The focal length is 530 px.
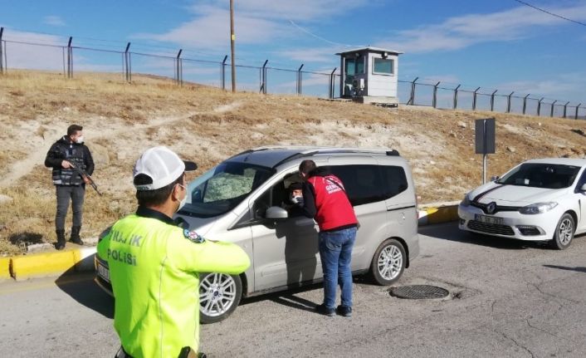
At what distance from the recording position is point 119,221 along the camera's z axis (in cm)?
220

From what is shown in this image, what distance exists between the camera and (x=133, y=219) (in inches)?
84.0

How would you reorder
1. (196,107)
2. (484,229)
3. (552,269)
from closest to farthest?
(552,269) → (484,229) → (196,107)

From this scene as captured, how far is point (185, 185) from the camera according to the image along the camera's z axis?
2.25 meters

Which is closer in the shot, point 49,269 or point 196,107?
point 49,269

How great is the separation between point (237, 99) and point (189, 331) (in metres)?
22.9

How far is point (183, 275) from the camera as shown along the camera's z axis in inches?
78.4

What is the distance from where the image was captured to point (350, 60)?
32.6 m

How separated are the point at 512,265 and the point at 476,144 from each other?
6149 mm

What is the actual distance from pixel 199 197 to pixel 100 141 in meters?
10.2

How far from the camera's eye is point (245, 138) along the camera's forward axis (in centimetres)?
1809

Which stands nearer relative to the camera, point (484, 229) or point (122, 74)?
point (484, 229)

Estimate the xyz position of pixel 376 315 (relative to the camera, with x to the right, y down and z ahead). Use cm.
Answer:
(89, 145, 560)

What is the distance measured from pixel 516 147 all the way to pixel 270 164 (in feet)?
73.2

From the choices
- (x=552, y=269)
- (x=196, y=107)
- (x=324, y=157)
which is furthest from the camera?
(x=196, y=107)

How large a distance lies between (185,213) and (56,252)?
8.20ft

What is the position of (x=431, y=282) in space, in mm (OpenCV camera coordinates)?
(1796, 1348, 6848)

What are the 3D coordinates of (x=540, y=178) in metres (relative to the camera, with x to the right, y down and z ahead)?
(4.68, -0.02, 9.95)

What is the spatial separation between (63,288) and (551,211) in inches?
298

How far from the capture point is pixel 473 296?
6.24 meters

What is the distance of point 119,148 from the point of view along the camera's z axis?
601 inches

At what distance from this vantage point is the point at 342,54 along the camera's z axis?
1291 inches

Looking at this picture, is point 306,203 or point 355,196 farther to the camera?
point 355,196
